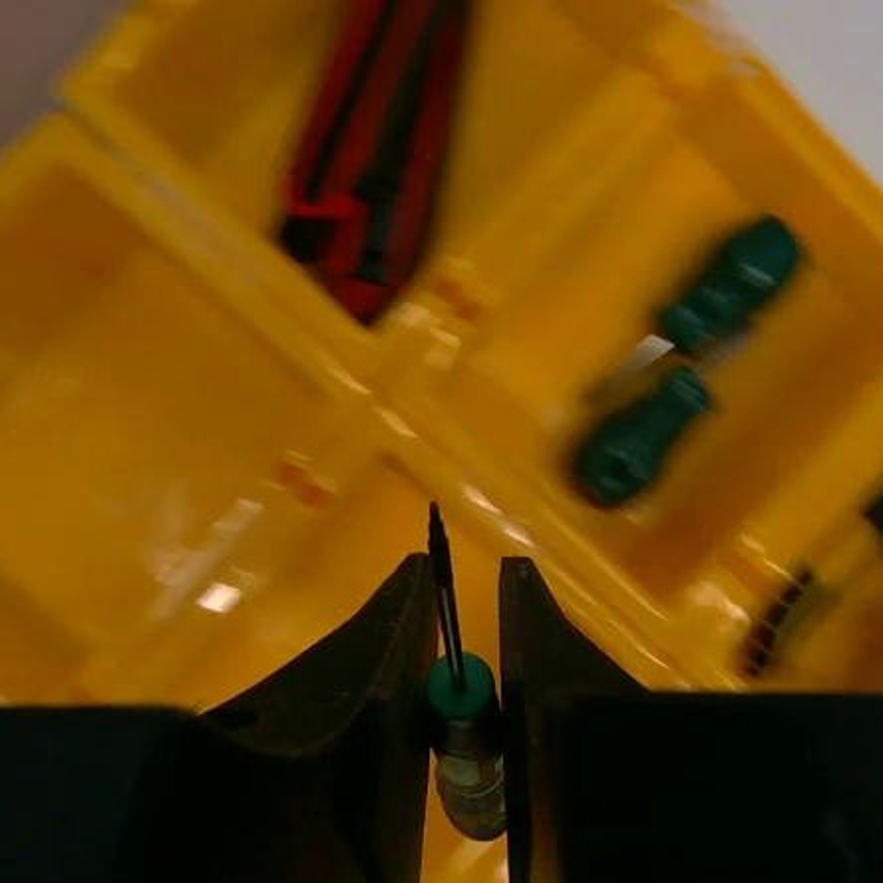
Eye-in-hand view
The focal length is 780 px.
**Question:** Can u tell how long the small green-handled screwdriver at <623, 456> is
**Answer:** 6.0 centimeters

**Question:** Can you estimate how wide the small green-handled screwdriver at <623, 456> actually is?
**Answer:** 2.3 centimeters

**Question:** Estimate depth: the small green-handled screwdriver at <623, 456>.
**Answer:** 27.3 centimeters

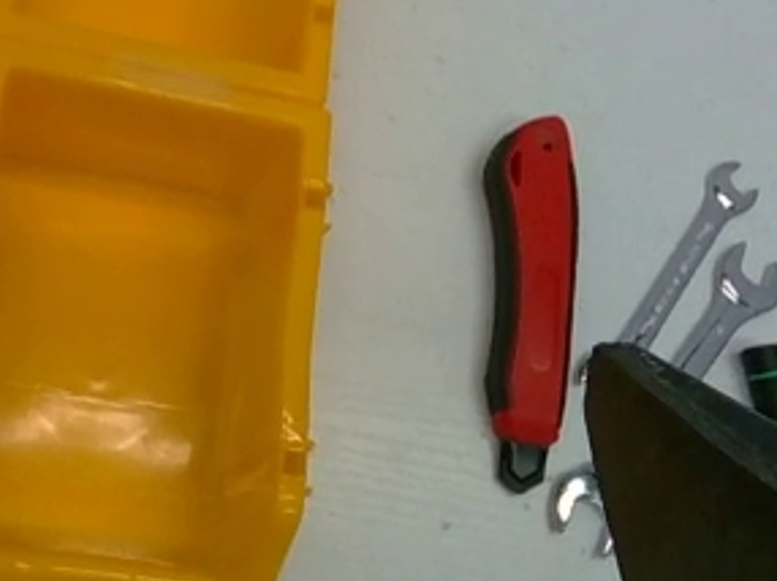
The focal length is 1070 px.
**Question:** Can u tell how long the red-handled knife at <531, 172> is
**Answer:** 15.0 centimeters

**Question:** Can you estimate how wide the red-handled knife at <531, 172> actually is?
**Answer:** 3.1 centimeters

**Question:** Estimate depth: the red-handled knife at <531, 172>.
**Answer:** 44.5 centimeters

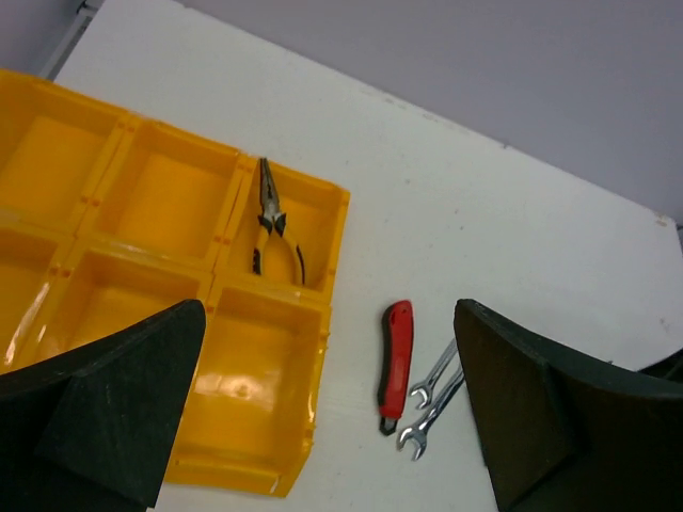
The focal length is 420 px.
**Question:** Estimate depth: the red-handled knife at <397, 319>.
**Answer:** 50.4 centimeters

